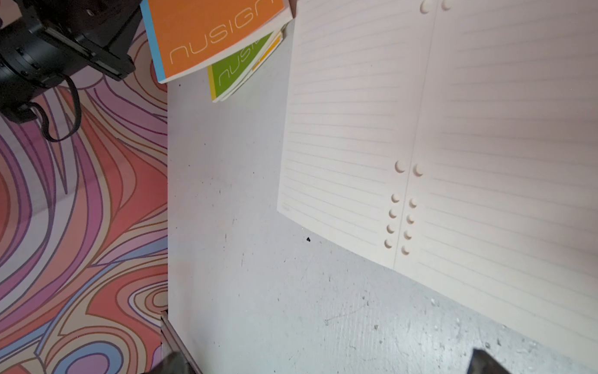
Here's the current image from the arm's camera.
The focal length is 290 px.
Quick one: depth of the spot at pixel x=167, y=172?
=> 68.6 cm
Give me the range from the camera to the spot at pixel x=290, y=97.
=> 29.1 cm
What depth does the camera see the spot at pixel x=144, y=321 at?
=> 71.5 cm
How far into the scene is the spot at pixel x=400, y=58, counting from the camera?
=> 18.6 cm
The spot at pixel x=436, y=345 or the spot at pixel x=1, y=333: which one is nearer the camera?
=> The spot at pixel x=436, y=345
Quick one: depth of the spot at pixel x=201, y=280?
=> 50.4 cm
